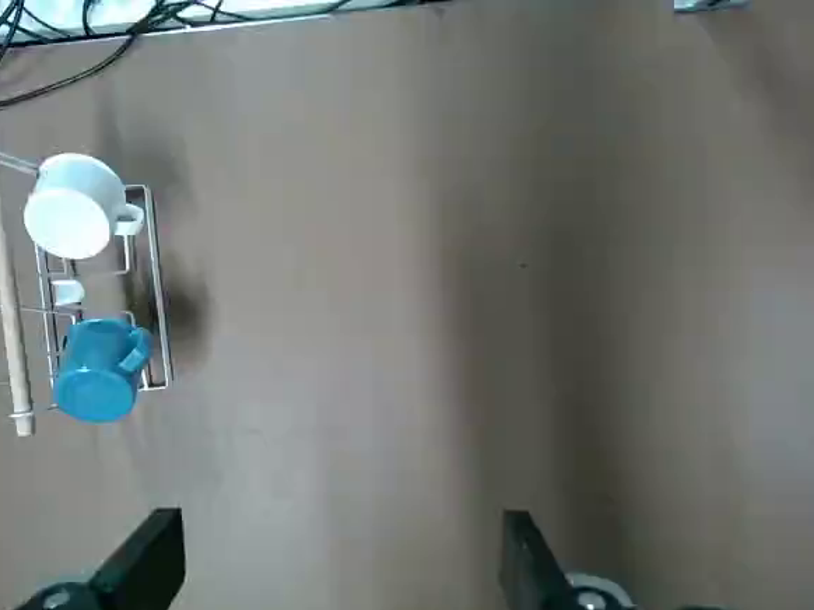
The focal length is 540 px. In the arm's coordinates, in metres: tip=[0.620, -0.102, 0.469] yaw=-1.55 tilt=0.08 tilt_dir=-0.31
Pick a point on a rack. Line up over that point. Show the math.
Rack: at (9, 281)
Going straight down, the gripper lands at: (363, 366)
Error right in the picture ≈ -0.292 m
Error up in the picture ≈ 0.090 m
Picture right, in the arm's axes = (cos(yaw), sin(yaw)) = (cos(-1.55), sin(-1.55)) = (0.021, -1.000)
Picture up, in the arm's axes = (-sin(yaw), cos(yaw)) = (1.000, 0.021)
Move = error right * picture right + error up * picture up = -0.292 * (0.021, -1.000) + 0.090 * (1.000, 0.021) = (0.084, 0.294) m
Target = tip + move = (0.620, -0.102) + (0.084, 0.294) = (0.704, 0.192) m
Length of the move = sqrt(0.084^2 + 0.294^2) = 0.306 m
Lined up to begin with (within 0.02 m)? 0.306 >= 0.02, so no
